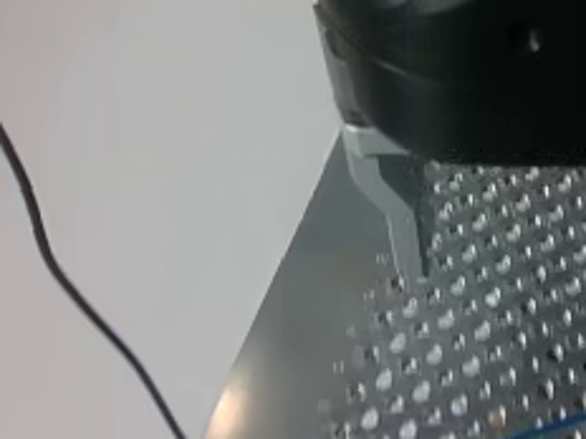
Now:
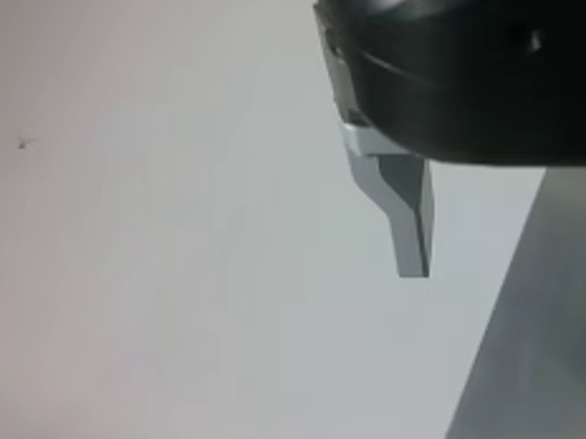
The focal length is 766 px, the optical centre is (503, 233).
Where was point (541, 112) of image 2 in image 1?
on the gripper
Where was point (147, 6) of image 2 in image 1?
out of view
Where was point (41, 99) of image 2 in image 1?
out of view
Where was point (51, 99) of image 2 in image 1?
out of view
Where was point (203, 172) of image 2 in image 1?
out of view
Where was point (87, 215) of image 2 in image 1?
out of view
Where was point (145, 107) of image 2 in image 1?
out of view
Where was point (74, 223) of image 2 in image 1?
out of view
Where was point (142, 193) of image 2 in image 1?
out of view
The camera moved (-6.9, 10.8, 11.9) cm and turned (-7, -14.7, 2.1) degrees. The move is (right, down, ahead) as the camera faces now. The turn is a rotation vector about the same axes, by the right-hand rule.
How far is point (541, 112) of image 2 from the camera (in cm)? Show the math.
Match in image 1: it moves with the camera, so can't triangulate
Estimated depth ≈ 8.8 cm
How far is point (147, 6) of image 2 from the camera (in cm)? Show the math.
Match in image 1: out of view, so can't triangulate
Estimated depth ≈ 111.1 cm
